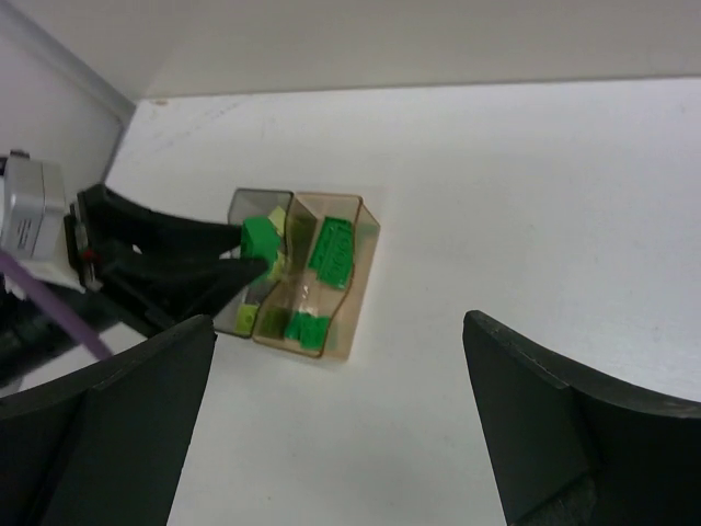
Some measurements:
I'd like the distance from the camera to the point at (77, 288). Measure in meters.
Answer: 0.268 meters
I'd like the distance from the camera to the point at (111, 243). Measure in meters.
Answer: 0.265 meters
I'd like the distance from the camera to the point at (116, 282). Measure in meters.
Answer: 0.263 meters
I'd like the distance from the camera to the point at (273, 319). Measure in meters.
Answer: 0.447 meters
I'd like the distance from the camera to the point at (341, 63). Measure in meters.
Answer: 0.509 meters
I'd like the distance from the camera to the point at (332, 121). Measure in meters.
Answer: 0.546 meters
